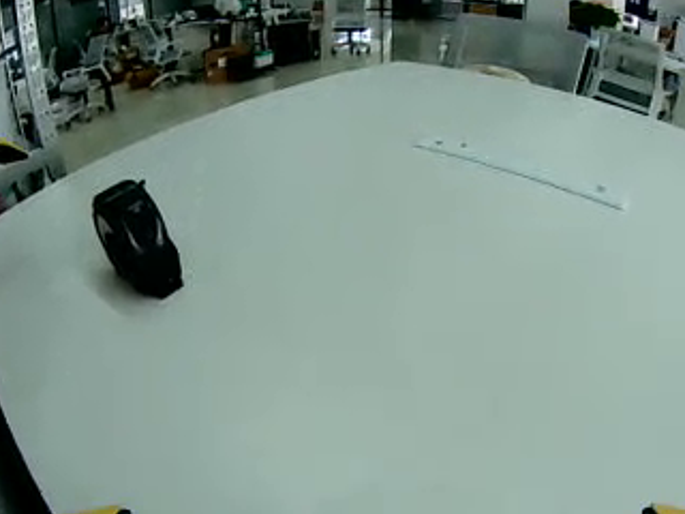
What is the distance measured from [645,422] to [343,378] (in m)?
0.208

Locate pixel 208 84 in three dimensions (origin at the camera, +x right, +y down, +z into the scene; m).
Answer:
(-1.496, -1.916, 4.614)

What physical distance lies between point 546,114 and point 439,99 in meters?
0.214

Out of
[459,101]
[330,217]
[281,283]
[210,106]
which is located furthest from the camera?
[210,106]

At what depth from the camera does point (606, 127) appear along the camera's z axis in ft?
2.466

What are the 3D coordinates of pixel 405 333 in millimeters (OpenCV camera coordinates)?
(45, 55, 322)

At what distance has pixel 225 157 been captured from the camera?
24.86 inches

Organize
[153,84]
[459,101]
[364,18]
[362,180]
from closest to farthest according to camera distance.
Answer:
[362,180]
[459,101]
[153,84]
[364,18]

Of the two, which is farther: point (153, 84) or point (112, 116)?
point (153, 84)

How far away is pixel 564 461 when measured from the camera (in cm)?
22.2

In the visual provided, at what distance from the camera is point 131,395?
0.283 meters

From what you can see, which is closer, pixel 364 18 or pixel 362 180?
pixel 362 180

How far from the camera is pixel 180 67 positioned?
486.3cm

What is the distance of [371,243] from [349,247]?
0.068ft

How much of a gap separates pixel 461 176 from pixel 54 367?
19.06 inches

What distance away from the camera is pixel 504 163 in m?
0.575

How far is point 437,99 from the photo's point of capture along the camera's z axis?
0.853 metres

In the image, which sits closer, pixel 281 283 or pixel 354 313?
pixel 354 313

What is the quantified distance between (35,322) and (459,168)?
0.517 meters

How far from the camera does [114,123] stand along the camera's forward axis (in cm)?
385.9

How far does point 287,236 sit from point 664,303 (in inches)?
14.26

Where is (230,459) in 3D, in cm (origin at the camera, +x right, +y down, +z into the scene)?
(-6.8, 11.6, 24.1)

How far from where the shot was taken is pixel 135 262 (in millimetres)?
352
